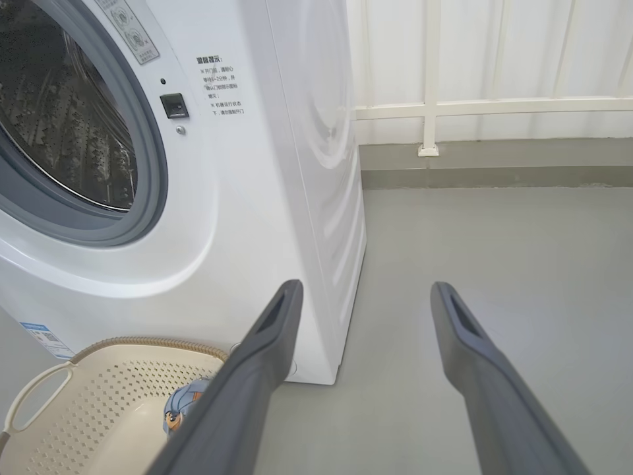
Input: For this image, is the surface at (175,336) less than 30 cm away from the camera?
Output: nope
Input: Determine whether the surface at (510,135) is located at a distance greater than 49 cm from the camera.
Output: yep
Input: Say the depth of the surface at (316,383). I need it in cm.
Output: 52.9 cm
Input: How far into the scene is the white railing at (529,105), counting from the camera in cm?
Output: 92.5 cm
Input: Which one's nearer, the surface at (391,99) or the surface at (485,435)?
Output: the surface at (485,435)
